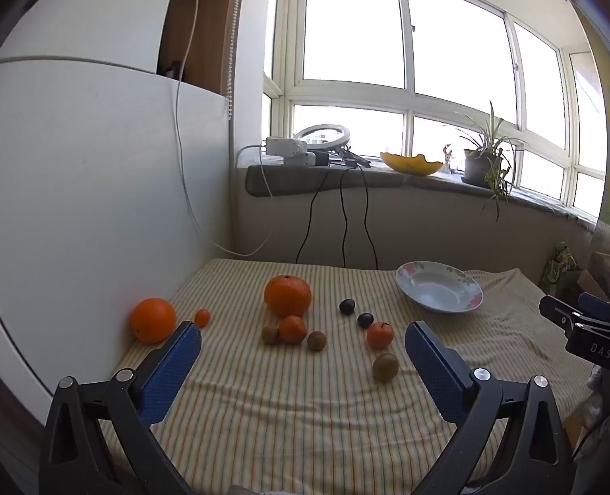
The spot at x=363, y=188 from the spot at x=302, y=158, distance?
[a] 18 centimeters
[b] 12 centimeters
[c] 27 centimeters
a
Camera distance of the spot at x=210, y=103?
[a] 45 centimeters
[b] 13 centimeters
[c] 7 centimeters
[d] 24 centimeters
a
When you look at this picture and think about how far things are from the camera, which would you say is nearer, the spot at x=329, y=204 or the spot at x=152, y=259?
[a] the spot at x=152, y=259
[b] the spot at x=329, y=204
a
